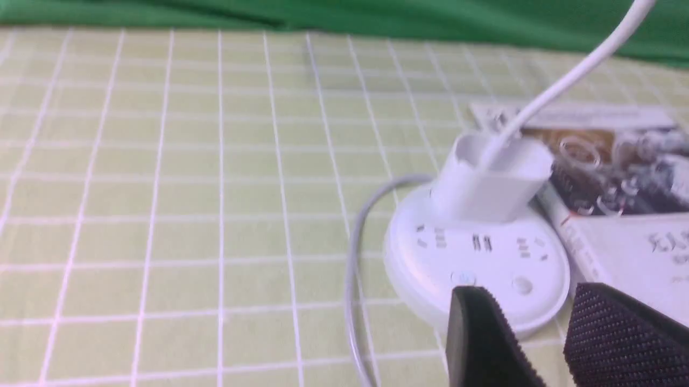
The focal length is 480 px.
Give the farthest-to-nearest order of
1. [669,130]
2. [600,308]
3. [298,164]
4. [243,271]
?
[669,130] → [298,164] → [243,271] → [600,308]

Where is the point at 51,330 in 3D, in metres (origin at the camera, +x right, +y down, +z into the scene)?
(-0.174, 0.077, 0.287)

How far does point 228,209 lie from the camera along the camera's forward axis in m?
0.367

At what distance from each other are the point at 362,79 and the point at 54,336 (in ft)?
1.160

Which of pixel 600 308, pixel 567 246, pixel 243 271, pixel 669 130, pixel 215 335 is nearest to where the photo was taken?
pixel 600 308

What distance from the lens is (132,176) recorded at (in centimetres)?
37.2

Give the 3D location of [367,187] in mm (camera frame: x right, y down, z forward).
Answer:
(18, -10, 407)

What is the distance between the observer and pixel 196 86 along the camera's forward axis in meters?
0.454

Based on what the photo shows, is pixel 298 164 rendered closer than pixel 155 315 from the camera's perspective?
No

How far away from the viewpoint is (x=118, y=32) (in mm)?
484

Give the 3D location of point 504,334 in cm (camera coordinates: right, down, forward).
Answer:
(3.0, 2.6, 9.3)

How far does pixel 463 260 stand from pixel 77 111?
0.333 meters

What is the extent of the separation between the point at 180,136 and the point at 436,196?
21.8 cm

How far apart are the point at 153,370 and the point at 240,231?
0.111m

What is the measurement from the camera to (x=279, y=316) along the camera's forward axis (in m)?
0.318

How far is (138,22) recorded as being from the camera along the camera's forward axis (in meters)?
0.492

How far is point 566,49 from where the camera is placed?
0.610 metres

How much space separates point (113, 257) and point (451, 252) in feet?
0.750

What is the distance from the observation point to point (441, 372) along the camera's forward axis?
0.314 meters

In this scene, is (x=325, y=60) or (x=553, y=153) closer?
(x=553, y=153)

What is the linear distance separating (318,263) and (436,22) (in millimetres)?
342

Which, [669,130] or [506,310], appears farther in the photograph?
[669,130]

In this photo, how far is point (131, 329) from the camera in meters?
0.296
